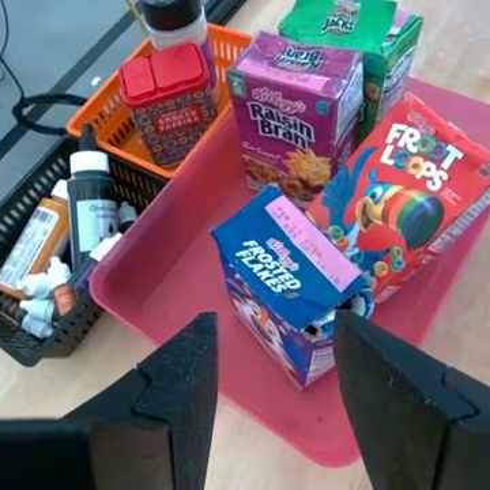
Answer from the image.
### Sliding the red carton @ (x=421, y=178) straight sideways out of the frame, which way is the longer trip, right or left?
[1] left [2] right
[1] left

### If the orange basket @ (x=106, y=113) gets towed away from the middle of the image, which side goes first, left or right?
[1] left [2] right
[1] left

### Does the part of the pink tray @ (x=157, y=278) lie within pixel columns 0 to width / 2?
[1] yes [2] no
[1] yes

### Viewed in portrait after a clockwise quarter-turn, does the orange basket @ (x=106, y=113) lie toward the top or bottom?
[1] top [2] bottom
[1] top

